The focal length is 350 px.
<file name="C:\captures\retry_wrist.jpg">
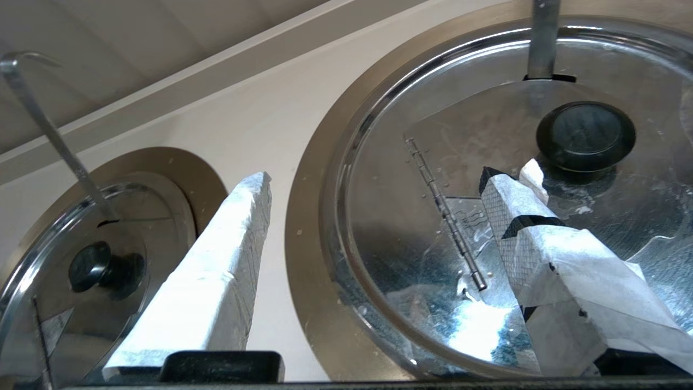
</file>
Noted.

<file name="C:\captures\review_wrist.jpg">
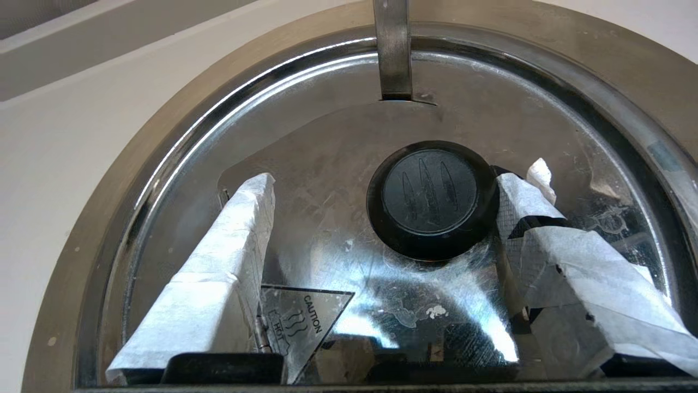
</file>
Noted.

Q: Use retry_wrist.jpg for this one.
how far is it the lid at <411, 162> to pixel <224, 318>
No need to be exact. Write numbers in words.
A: seven inches
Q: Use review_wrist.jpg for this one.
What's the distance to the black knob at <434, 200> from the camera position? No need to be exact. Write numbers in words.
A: four inches
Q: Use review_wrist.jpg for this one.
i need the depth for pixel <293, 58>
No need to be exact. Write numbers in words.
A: eight inches
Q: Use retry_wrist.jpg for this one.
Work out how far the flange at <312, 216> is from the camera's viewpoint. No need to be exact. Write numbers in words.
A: ten inches
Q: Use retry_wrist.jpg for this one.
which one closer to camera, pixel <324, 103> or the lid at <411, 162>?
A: the lid at <411, 162>
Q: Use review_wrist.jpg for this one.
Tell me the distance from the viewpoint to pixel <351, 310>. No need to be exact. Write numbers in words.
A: four inches
